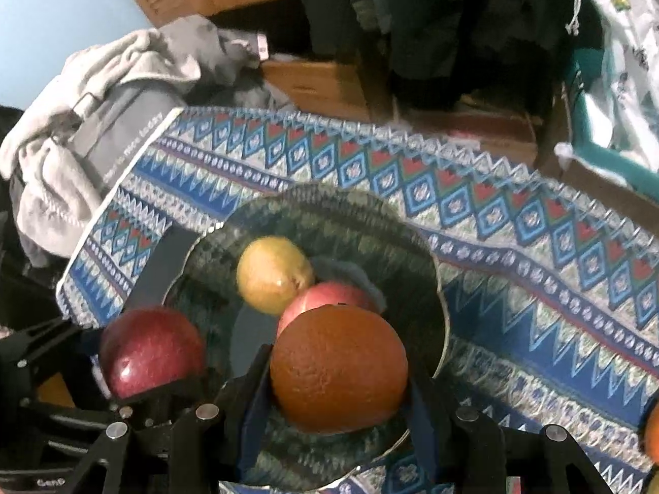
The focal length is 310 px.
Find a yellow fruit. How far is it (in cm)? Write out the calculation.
Pixel: (274, 270)
Edge pixels: (244, 299), (298, 247)
Size in pixels = √((298 − 244)² + (299 − 247)²) = 75 px
True size ≈ 5.7 cm
Depth = focal length × true size ÷ size in pixels = 310 × 5.7 ÷ 75 = 23.6 cm
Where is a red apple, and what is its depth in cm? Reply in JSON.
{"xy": [150, 349], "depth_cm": 13.9}
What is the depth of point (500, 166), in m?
0.246
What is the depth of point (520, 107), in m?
0.540
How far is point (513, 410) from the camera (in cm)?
17.4
